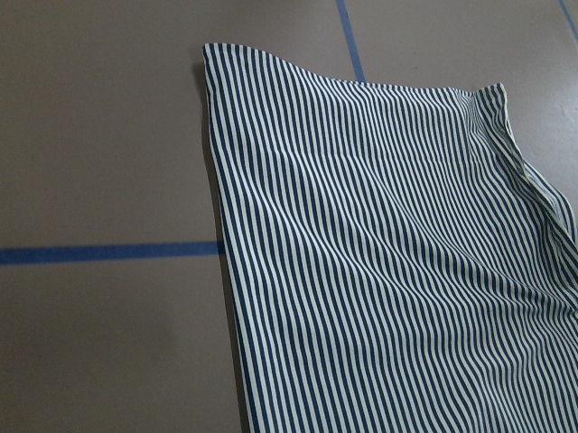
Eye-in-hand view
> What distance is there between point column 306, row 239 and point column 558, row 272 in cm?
26 cm
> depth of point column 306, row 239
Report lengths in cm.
31 cm
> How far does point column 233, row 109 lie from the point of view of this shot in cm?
32 cm
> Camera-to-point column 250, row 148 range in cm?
32 cm
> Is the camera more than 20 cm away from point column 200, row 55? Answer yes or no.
yes
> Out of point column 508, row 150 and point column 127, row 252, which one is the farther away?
point column 508, row 150
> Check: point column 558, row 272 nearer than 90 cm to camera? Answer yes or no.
yes
